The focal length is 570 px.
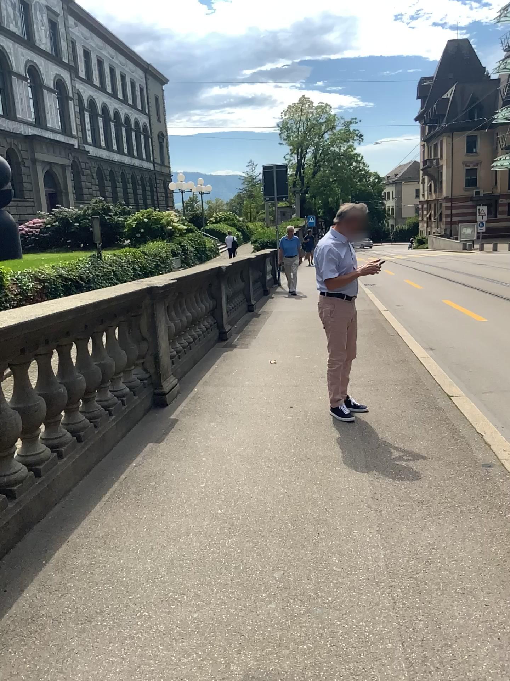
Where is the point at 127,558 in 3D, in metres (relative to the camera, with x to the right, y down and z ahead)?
(-0.57, 1.01, 2.53)

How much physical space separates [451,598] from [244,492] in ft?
4.17

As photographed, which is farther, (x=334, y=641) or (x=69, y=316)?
(x=69, y=316)

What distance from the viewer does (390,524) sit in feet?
9.27

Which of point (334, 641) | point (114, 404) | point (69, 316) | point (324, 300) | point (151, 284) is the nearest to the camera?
point (334, 641)

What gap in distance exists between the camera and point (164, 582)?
2359mm

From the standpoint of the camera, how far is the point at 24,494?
2.76m

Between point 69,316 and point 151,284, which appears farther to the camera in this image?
point 151,284

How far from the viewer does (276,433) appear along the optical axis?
4.06m

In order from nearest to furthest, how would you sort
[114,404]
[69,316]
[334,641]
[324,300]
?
[334,641] < [69,316] < [114,404] < [324,300]

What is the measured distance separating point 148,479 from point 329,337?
1811 millimetres

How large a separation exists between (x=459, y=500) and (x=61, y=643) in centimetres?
209

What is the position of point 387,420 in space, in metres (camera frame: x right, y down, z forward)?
(1.02, 0.66, 4.31)

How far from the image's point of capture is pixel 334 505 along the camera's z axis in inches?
119

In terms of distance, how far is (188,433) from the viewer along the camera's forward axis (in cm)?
409

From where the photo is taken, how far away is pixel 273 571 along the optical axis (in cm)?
244

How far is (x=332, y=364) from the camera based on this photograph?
4.49m

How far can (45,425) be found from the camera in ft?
10.3

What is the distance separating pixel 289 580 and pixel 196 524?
634 mm

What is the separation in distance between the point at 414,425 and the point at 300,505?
4.94ft

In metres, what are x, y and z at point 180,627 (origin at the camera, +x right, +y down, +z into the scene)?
(-0.27, 1.09, 2.09)

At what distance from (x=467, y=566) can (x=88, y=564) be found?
165 cm

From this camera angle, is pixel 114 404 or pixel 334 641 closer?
pixel 334 641
